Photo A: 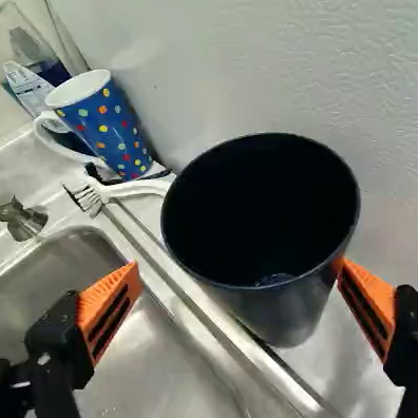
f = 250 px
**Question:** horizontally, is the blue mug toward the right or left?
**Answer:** Left

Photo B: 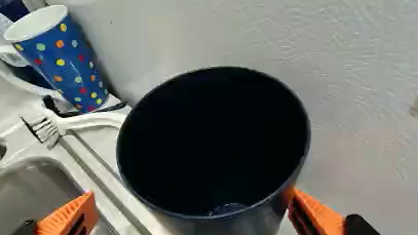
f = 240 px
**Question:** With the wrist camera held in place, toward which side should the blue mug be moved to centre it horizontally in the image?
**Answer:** Right

